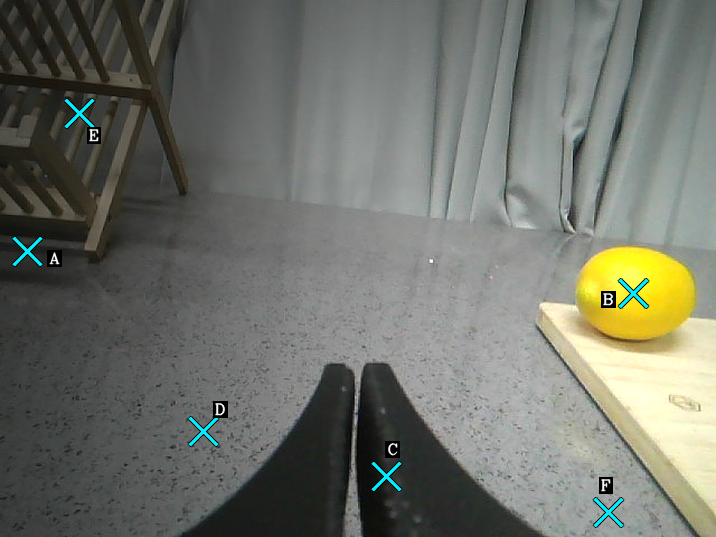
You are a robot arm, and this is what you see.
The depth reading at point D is 27.8 centimeters.
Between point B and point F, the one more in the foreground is point F.
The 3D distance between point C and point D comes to 22.8 centimeters.
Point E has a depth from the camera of 56.7 centimeters.
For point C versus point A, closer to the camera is point C.
